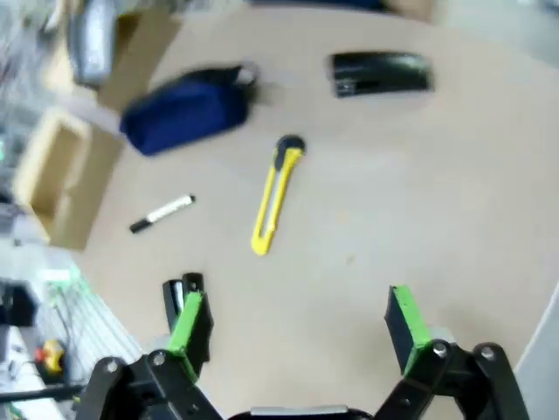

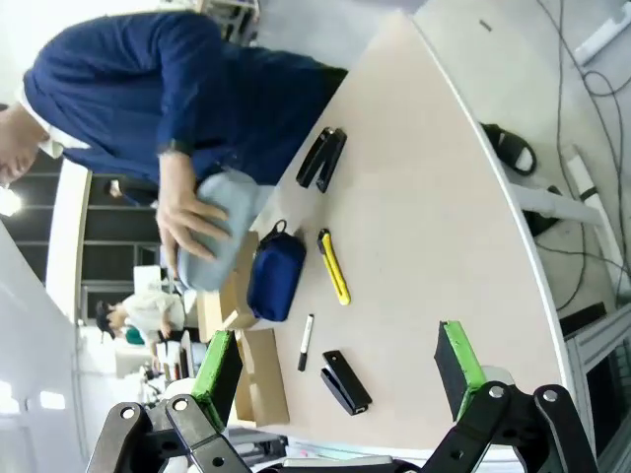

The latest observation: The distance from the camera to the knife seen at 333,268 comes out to 61.0 cm.
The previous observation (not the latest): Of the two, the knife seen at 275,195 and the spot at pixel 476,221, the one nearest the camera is the spot at pixel 476,221.
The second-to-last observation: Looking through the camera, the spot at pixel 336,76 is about 32.4 cm away.
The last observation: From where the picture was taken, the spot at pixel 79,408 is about 450.3 cm away.
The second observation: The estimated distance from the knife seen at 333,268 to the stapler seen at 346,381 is 19.1 cm.
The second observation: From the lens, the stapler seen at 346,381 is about 54.7 cm away.
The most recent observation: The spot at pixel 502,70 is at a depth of 114.3 cm.
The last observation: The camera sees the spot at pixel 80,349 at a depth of 505.6 cm.
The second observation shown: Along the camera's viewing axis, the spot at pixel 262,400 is 78.4 cm out.
